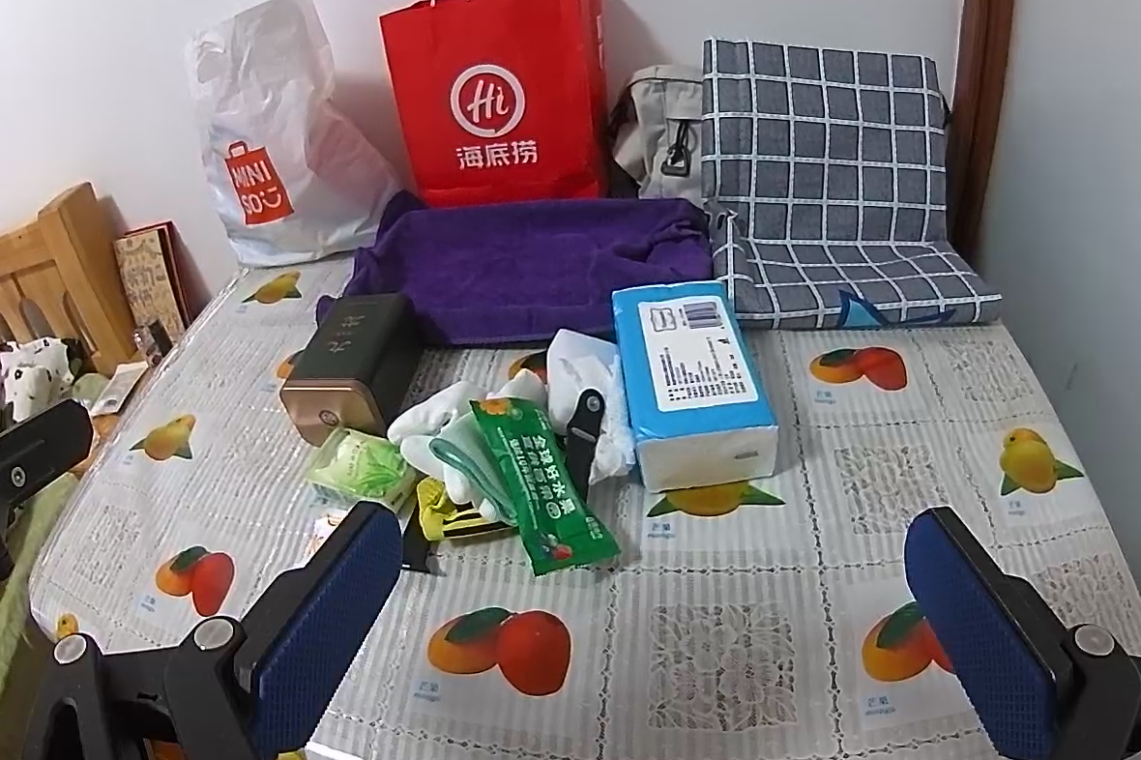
Prompt: Select the object that is smaller in real life: the blue tissue pack or the checked blue cushion at <827, 164>.
Response: blue tissue pack

Prompt: Horizontally in the photo, is the path from the green tissue packet to the grey bag at <658, 135> to the right or to the left?
Response: right

Prompt: Judging by the photo, is the dark tin box at <353, 367> more to the left or more to the right than the purple towel at <546, 271>?
Response: left

Prompt: Seen from the wrist camera, is moving the checked blue cushion at <827, 164> toward the red paper bag at <498, 97> a move to the right or to the left?
Response: left

Prompt: In the picture, would the blue tissue pack be moved right or left to get to the dark tin box at <353, 367>?
Response: left

Prompt: Vertically in the frame, which direction is the purple towel at <546, 271> from the green tissue packet: down or up?
Response: up

Prompt: Picture-wise, does getting the blue tissue pack to the grey bag at <658, 135> require moving it down or up?
Response: up

Prompt: If you start at the checked blue cushion at <827, 164> and move toward the blue tissue pack in the picture, do you go down or up?
Response: down

